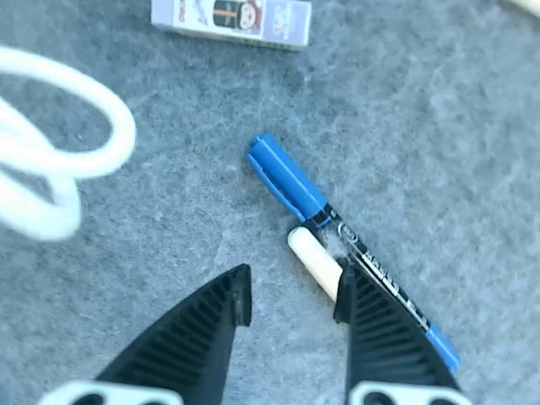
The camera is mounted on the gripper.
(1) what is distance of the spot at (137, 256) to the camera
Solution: 17.5 cm.
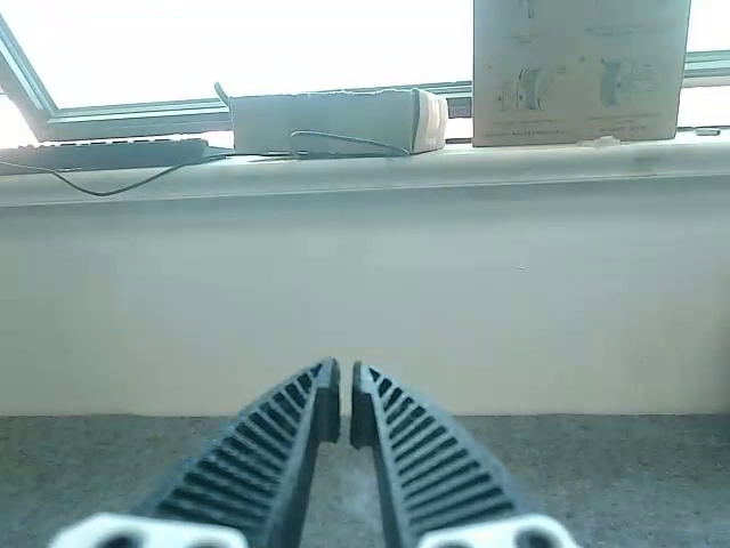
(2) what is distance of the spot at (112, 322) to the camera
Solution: 54.2 cm.
